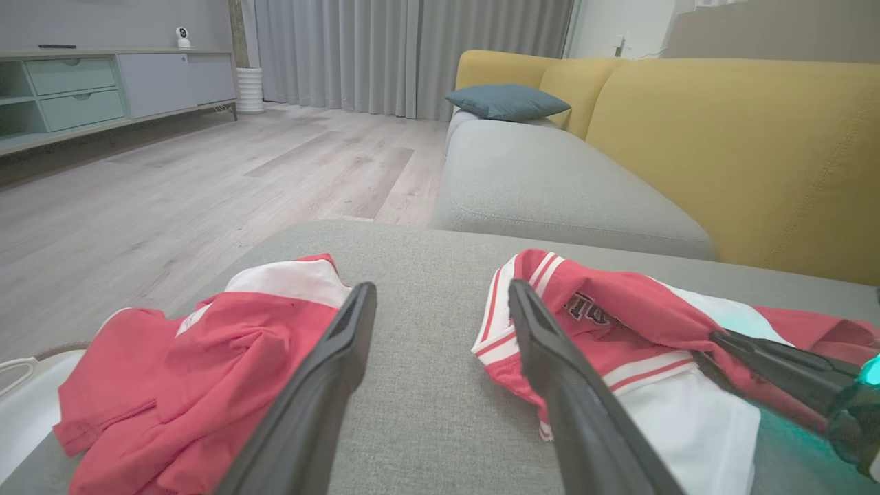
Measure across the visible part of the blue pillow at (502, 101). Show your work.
Actual size ~ 64.6 cm
Edges: (447, 96), (570, 108)
Size in the image = sqrt((570 - 447)**2 + (108 - 96)**2) = 124 px
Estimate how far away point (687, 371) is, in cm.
25.3
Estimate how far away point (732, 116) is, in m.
0.702
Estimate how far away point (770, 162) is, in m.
0.598
